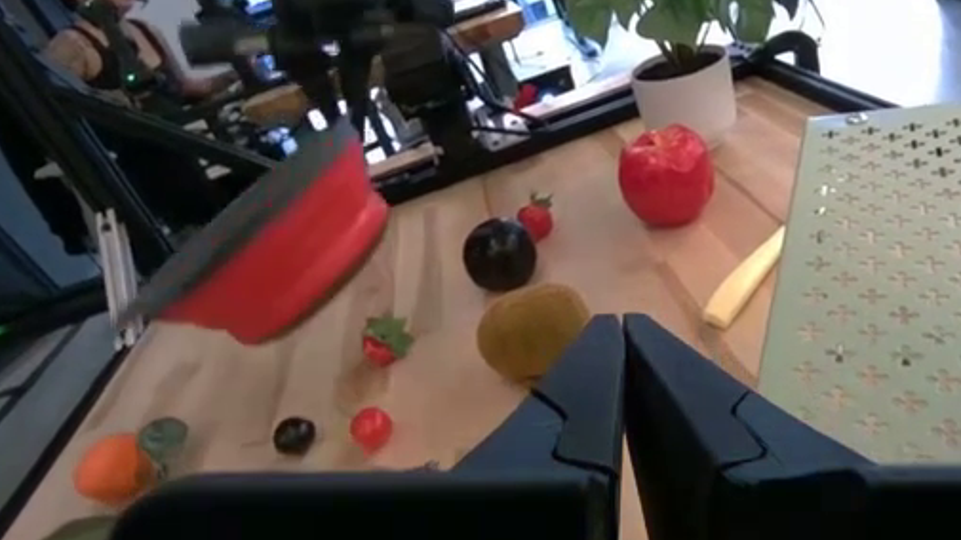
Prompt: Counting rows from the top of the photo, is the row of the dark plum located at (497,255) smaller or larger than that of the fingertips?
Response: smaller

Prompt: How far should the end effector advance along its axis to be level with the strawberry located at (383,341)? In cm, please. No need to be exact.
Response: 30cm

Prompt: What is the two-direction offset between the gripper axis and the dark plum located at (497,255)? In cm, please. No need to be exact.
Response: left by 7cm; down by 12cm

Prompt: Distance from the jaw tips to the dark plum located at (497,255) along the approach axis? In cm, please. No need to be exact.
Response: 35cm

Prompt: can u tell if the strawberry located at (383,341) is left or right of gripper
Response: left

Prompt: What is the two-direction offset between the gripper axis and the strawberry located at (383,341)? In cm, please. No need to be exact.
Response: left by 15cm; down by 17cm

